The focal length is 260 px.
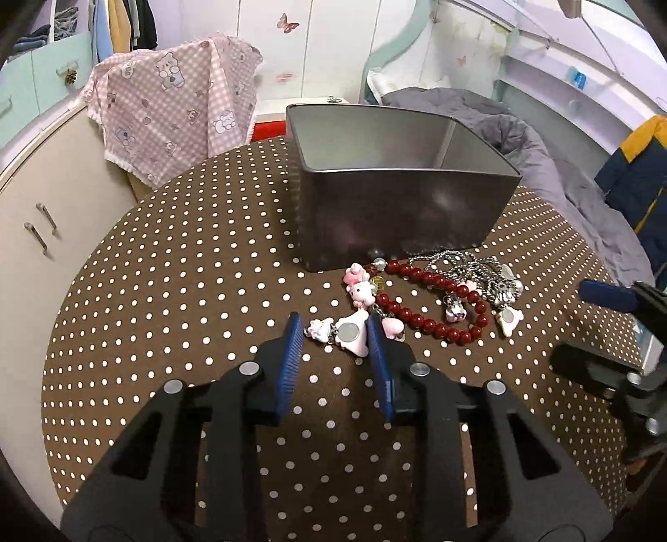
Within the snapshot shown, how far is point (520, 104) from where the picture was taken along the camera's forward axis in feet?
4.322

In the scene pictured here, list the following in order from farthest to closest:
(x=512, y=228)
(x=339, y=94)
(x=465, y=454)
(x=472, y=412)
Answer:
(x=339, y=94) → (x=512, y=228) → (x=465, y=454) → (x=472, y=412)

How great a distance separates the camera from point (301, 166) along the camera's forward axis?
10.3 cm

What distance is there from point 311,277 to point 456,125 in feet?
0.568

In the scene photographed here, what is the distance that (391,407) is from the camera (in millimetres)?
65

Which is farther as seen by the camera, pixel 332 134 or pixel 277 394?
pixel 332 134

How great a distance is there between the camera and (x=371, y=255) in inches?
5.99

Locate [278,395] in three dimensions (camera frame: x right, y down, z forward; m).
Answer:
(-0.017, 0.041, 0.069)

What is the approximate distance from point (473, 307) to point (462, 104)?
1.445 metres

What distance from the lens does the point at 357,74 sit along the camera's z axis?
129.3 centimetres

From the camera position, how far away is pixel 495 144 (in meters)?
0.883

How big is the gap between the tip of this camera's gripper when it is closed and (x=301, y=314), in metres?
0.018

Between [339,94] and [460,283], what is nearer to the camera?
[460,283]

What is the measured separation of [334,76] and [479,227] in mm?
1559

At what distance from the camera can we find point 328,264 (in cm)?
14.7

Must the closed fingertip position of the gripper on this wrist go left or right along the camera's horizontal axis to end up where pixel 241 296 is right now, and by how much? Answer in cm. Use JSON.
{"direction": "left", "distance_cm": 5.1}

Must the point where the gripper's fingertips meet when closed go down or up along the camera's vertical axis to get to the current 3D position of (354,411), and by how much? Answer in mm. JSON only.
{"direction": "down", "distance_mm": 35}

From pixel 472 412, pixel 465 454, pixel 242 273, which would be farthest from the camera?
pixel 242 273

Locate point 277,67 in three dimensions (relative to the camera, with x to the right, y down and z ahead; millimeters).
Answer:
(-330, -1091, 1152)

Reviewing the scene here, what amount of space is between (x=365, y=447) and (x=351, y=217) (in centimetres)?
10.8

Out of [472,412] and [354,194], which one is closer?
[472,412]

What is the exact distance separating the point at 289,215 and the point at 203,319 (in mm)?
93

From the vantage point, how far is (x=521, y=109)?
4.373ft

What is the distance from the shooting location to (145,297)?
0.402 ft

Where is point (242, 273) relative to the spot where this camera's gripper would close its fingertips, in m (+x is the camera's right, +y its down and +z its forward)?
(-0.054, -0.026, 0.013)

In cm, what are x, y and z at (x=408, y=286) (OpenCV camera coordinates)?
(4.4, 1.7, 14.9)

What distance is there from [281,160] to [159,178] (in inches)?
32.38
